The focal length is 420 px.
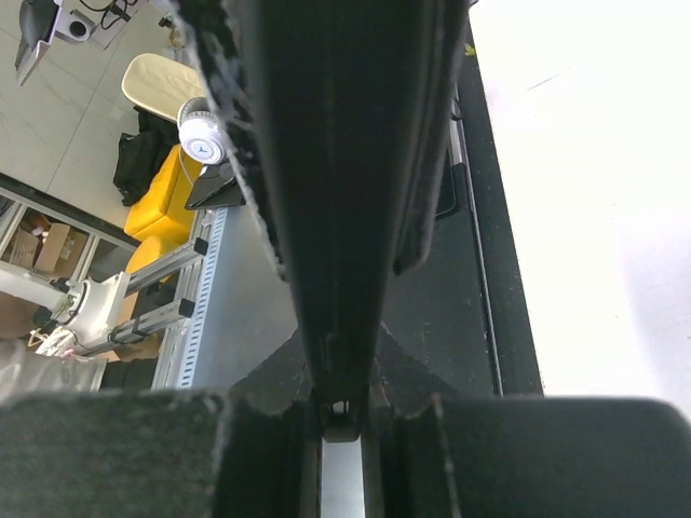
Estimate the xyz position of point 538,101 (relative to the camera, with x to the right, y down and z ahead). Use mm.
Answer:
(203, -173, 444)

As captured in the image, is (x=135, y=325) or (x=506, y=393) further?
(x=135, y=325)

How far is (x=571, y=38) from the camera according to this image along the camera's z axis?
0.451 m

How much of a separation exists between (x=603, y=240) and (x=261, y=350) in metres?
0.413

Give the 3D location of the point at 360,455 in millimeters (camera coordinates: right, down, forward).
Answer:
(13, 182, 399)

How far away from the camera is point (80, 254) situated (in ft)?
8.233

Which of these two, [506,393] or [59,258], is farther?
[59,258]

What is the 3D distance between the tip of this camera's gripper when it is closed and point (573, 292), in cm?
27.0

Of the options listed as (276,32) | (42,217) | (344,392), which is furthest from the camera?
(42,217)

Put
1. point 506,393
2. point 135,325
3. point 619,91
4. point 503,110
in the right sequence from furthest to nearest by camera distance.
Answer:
point 135,325, point 503,110, point 619,91, point 506,393

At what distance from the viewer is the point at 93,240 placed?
2.561 meters

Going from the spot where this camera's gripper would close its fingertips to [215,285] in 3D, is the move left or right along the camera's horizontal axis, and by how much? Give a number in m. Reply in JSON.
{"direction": "left", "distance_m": 0.221}

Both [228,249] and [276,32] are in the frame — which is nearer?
[276,32]

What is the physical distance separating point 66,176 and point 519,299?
2799 mm

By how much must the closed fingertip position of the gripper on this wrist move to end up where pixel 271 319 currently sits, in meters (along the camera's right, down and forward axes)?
(-0.101, 0.057, 0.424)

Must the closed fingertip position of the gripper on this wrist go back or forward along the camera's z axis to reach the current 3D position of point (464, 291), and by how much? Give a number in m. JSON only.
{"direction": "forward", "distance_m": 0.256}

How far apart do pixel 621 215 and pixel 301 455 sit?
369 millimetres

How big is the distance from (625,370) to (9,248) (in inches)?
111.14

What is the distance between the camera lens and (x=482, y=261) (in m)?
0.409

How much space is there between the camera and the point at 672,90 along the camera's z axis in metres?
0.360

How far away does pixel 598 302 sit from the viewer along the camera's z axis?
0.328 metres

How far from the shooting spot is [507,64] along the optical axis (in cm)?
49.4

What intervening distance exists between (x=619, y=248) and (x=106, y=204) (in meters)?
2.858

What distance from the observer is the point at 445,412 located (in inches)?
1.35

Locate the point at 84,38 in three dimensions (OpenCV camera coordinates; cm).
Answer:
(-43.8, -37.9, 69.7)

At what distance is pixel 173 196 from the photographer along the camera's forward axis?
239.2 centimetres

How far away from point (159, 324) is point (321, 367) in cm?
75.7
